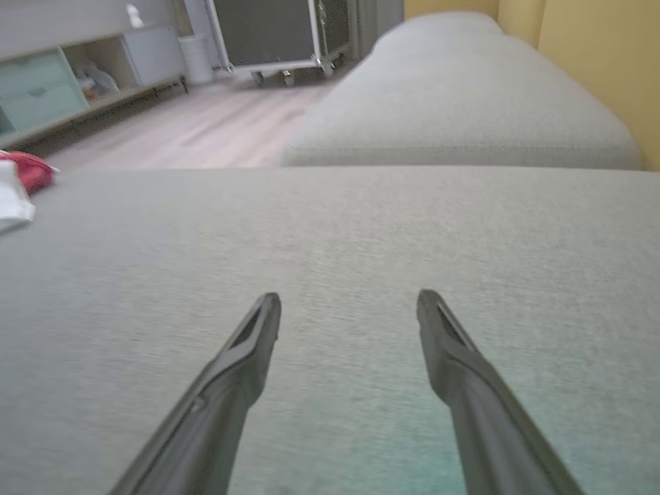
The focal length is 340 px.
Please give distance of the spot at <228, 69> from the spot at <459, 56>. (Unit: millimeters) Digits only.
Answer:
2219
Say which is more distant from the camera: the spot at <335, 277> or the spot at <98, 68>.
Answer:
spot at <98, 68>
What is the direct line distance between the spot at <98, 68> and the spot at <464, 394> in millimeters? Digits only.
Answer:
3123
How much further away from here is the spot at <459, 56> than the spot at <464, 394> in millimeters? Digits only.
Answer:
795
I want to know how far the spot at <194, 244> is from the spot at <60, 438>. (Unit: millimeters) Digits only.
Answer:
144
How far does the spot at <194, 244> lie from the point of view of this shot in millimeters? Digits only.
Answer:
259
